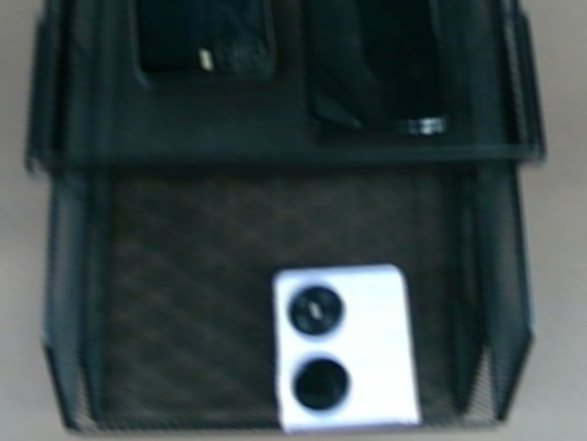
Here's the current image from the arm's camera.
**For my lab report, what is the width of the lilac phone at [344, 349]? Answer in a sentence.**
From the image, the width of the lilac phone at [344, 349] is estimated at 7.4 centimeters.

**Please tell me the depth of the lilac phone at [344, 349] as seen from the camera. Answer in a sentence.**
The lilac phone at [344, 349] is at a depth of 37.4 centimeters.

